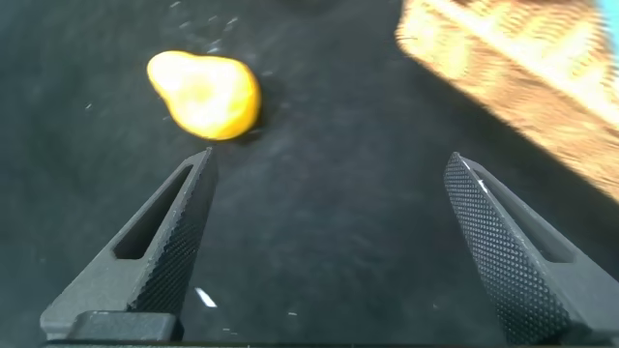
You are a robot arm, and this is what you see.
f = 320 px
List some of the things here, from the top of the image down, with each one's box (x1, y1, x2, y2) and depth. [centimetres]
- woven wicker basket: [397, 0, 619, 201], 18.0 cm
- yellow pear: [147, 51, 260, 140], 24.6 cm

